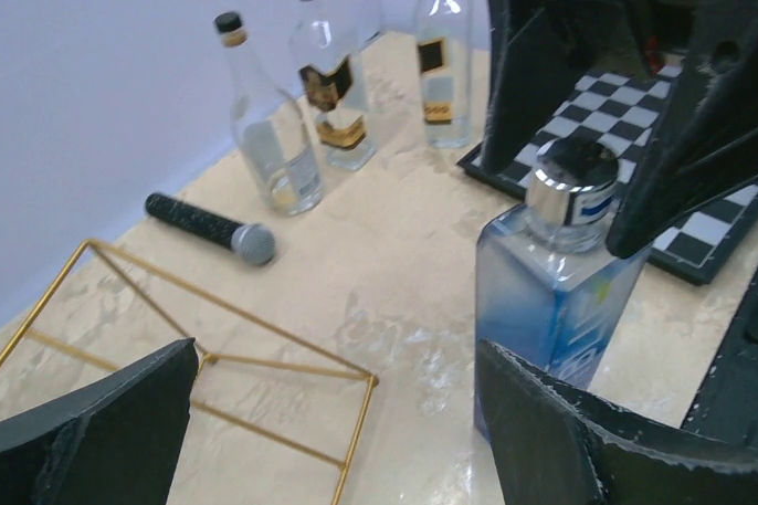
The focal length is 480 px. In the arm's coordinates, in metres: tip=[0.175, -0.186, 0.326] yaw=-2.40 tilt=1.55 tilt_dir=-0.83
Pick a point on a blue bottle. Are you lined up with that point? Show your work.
Blue bottle: at (554, 282)
Where the gripper would land if lowered vertically: below the image
Error right in the image ≈ 0.085 m
Error up in the image ≈ 0.051 m
Image right, in the arm's axes = (cos(yaw), sin(yaw)) = (cos(-2.40), sin(-2.40)) = (-0.737, -0.675)
Image up, in the arm's axes = (-sin(yaw), cos(yaw)) = (0.675, -0.737)
Move = error right × image right + error up × image up = 0.085 × (-0.737, -0.675) + 0.051 × (0.675, -0.737) = (-0.028, -0.095) m
Target = tip + move = (0.175, -0.186) + (-0.028, -0.095) = (0.147, -0.281) m
Length of the move = √((-0.028)² + (-0.095)²) = 0.099 m
Lined up (within 0.02 m)? 0.099 ≥ 0.02, so no
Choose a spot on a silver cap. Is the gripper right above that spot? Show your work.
Silver cap: at (572, 176)
Where the gripper would land if lowered vertically: below the image
Error right in the image ≈ 0.094 m
Error up in the image ≈ 0.073 m
Image right, in the arm's axes = (cos(yaw), sin(yaw)) = (cos(-2.40), sin(-2.40)) = (-0.737, -0.675)
Image up, in the arm's axes = (-sin(yaw), cos(yaw)) = (0.675, -0.737)
Move = error right × image right + error up × image up = 0.094 × (-0.737, -0.675) + 0.073 × (0.675, -0.737) = (-0.020, -0.117) m
Target = tip + move = (0.175, -0.186) + (-0.020, -0.117) = (0.155, -0.303) m
Length of the move = √((-0.020)² + (-0.117)²) = 0.119 m
Lined up (within 0.02 m)? 0.119 ≥ 0.02, so no
